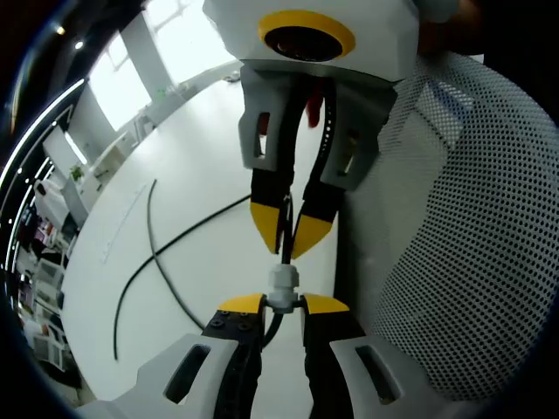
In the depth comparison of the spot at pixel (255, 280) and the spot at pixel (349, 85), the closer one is the spot at pixel (349, 85).
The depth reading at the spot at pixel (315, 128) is 40.8cm.
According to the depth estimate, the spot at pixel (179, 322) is 20.5cm from the camera.
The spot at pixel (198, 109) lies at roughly 90.5cm from the camera.
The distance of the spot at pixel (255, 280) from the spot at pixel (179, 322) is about 14.0cm.
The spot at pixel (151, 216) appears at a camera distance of 37.3cm.
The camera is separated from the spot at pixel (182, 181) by 42.0cm.
